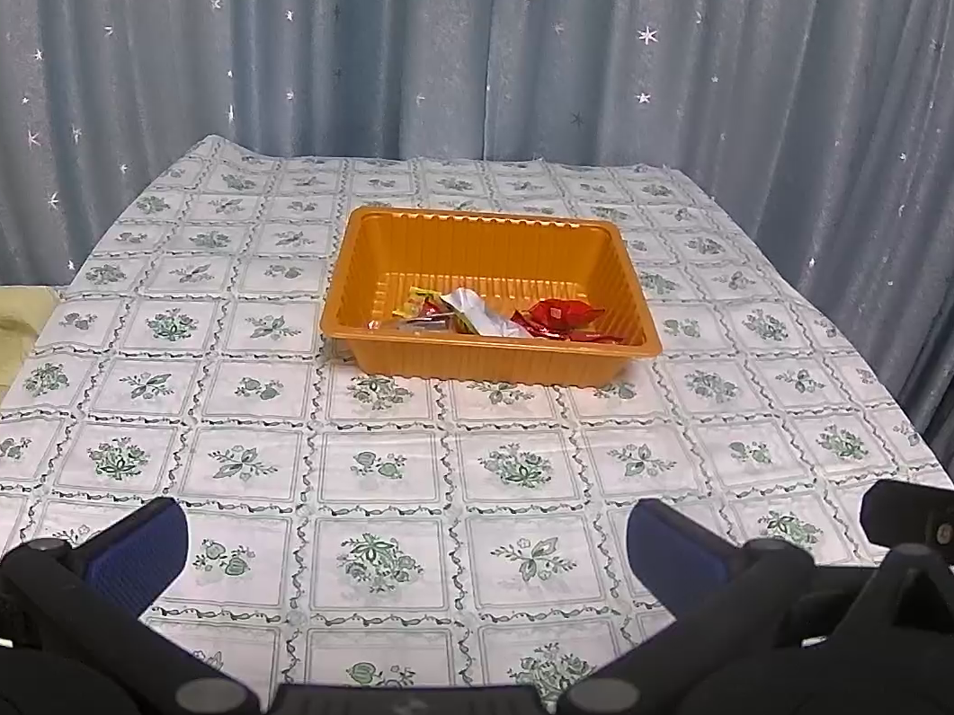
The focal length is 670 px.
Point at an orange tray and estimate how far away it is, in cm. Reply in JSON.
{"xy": [517, 260], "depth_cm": 68.1}
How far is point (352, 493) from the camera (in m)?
0.462
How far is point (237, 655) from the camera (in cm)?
35.3
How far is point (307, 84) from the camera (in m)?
0.971
